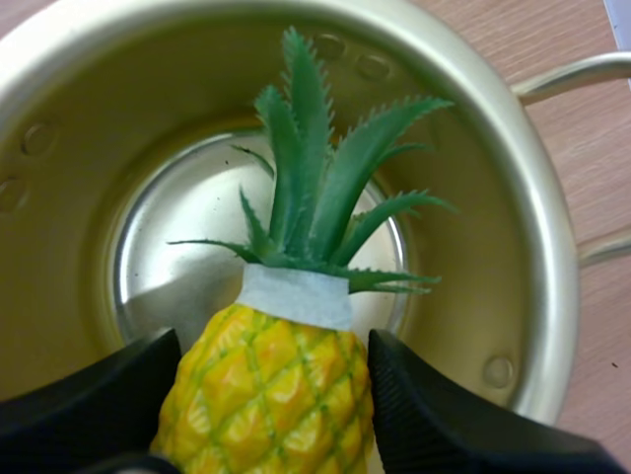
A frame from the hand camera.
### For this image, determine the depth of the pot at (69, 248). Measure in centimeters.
Approximately 13.0 centimeters

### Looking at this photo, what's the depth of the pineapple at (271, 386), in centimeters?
Approximately 8.1 centimeters

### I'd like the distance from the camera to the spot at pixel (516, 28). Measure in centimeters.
Approximately 18.1 centimeters

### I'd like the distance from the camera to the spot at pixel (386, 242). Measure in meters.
Approximately 0.169 meters

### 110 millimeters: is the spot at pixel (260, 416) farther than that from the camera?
No

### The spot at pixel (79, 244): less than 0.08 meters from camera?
No

